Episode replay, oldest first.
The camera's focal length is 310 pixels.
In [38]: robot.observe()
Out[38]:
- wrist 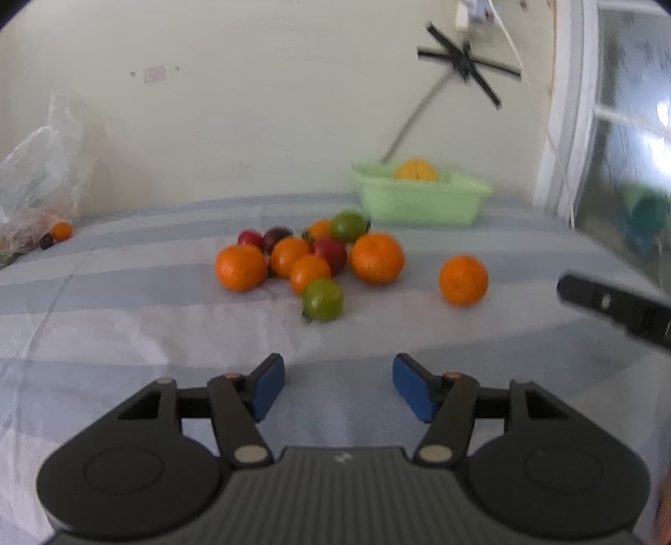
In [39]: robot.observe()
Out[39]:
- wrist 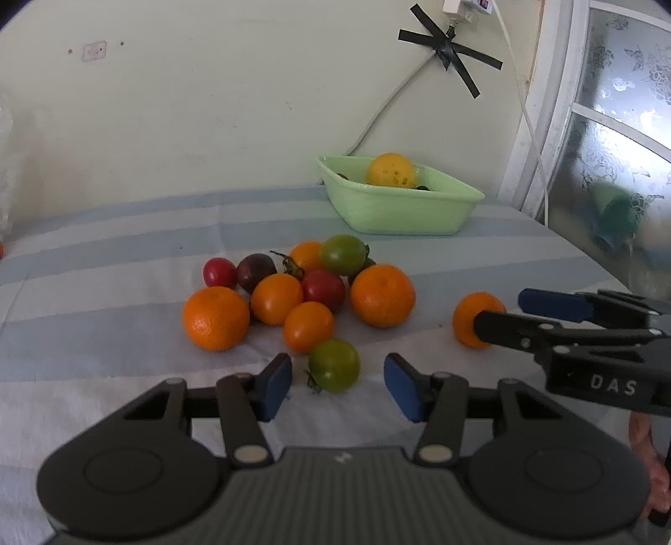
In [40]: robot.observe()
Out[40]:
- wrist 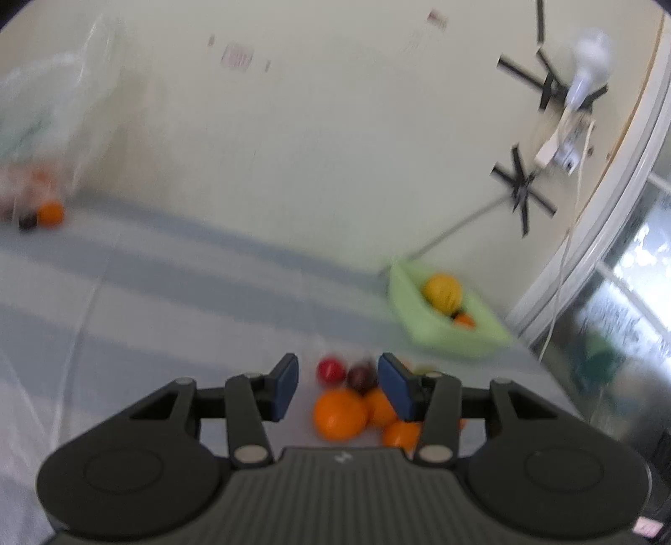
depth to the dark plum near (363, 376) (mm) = 242
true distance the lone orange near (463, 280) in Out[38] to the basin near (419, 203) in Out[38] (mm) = 157
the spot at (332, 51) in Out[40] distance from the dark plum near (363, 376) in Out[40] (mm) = 352
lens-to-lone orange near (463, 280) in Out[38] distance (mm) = 207
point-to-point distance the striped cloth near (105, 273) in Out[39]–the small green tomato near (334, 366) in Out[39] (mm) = 210
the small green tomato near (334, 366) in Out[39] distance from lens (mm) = 148
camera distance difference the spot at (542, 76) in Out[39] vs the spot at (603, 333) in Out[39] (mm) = 337
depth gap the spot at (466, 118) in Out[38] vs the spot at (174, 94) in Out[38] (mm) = 127
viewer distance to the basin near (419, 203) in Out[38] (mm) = 337
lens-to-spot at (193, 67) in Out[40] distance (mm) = 256
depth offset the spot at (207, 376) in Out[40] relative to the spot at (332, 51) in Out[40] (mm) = -90
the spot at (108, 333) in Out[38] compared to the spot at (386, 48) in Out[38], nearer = spot at (108, 333) in Out[38]
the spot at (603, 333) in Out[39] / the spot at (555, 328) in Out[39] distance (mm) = 26
